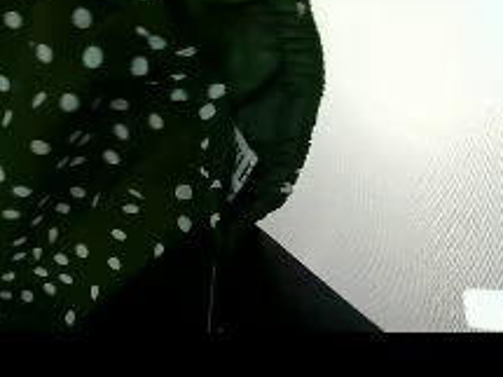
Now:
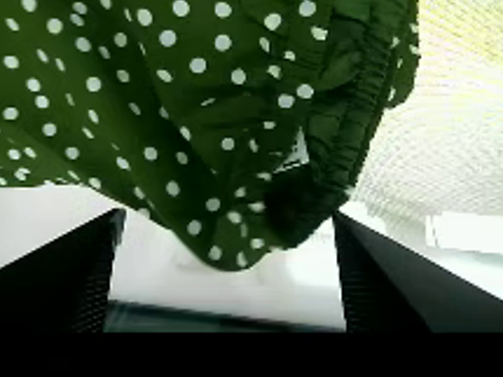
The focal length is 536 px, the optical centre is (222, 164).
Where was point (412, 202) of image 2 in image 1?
[441, 256]
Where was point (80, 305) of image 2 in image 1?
on the gripper
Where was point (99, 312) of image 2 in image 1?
on the gripper
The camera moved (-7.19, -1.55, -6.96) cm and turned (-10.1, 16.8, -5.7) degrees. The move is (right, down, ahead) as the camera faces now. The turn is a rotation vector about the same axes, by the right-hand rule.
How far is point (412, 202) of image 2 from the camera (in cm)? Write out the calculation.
Same point in image 1: (441, 256)
Lens distortion: small
Without the rotation = (441, 256) rotated by (10.1, -16.8, 5.7) degrees = (266, 169)
Disparity in x = 266 − 412 = -146 px
Pixels from centre = 266 − 222 = 44 px
Depth = (focal length × move right − pixels from centre × move ahead) ÷ disparity = (536 × (-7.19) − 44 × (-6.96)) ÷ (-146) = (-3853.84 − (-306.24)) ÷ (-146) = -3547.6 ÷ (-146) = 24.3 cm
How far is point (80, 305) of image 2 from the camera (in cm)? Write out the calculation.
Same point in image 1: it moves with the camera, so can't triangulate
Depth by eye ≈ 15.8 cm
